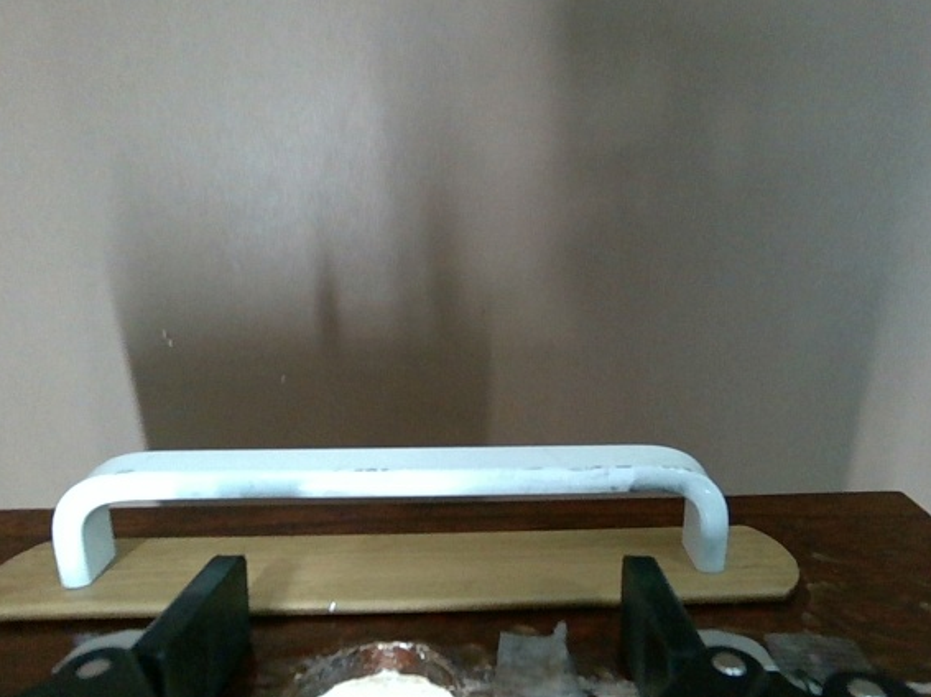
Prompt: Before grasping the white handle, what lateral and vertical alignment move is needed? Use centimetres. Number only. Count left and up as positive.
Response: (+6.8, +2.7)

